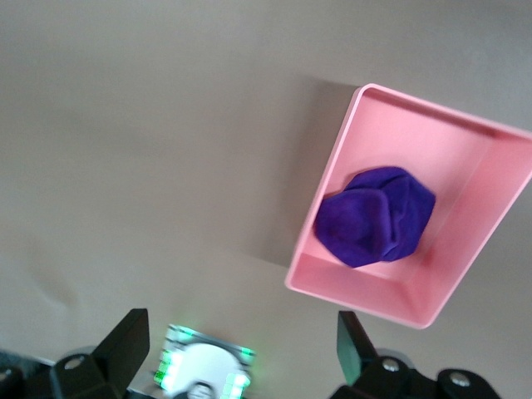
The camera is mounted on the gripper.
Point to a purple cloth, then give the depth in centimetres. -> (378,216), 50.2 cm
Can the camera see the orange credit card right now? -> No
